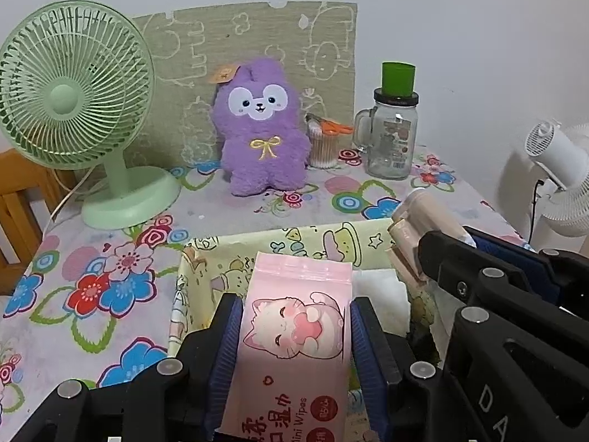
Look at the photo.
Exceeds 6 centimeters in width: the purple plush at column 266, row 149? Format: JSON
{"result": true}

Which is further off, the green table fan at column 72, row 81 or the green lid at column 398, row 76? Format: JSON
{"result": "green lid"}

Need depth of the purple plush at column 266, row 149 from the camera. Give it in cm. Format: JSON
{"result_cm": 48.8}

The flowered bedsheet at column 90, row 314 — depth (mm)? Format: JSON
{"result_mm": 320}

